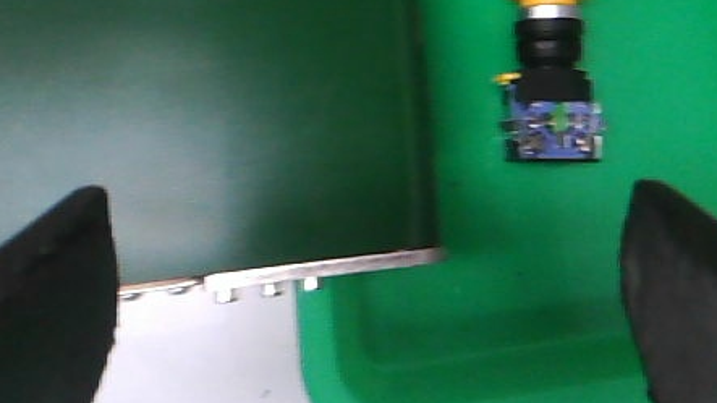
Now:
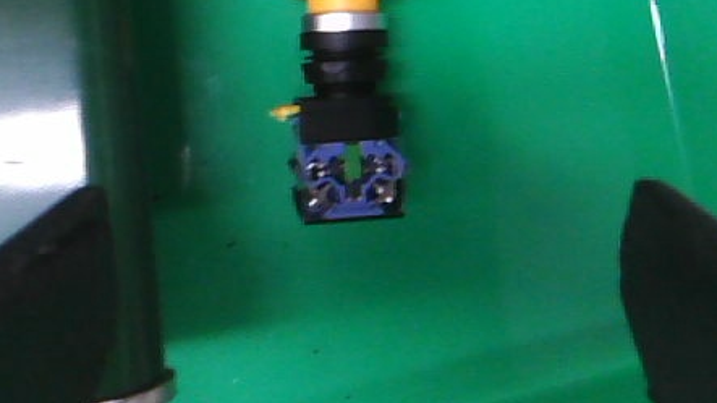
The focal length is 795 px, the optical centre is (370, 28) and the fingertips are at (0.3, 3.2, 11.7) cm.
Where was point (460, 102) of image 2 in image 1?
[637, 84]
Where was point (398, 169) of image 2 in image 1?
[594, 126]
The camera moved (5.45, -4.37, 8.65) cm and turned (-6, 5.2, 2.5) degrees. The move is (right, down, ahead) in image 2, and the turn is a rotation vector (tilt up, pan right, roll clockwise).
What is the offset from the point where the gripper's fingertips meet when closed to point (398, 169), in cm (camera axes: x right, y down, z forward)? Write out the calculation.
Match in image 1: (594, 126)
Lens distortion: small
Without the rotation = (594, 126) rotated by (6, -5.2, -2.5) degrees = (519, 33)
Shift in y = 33 - 169 = -136 px
Pixels from centre = 33 - 28 = 5 px
Depth = (focal length * move down - pixels from centre * move ahead) / shift = (795 * (-4.37) - 5 * 8.65) / (-136) = (-3474.15 - 43.25) / (-136) = -3517.4 / (-136) = 25.9 cm
Right of the camera = (x - centre x) * depth / focal length = (398 - 370) * 25.9 / 795 = 0.9 cm
Down from the camera = (y - centre y) * depth / focal length = (169 - 28) * 25.9 / 795 = 4.6 cm
Offset = (right, down, depth) - fingertips = (0.9, 4.6, 25.9) - (0.3, 3.2, 11.7) = (0.6, 1.4, 14.2) cm
Between the fingers? no
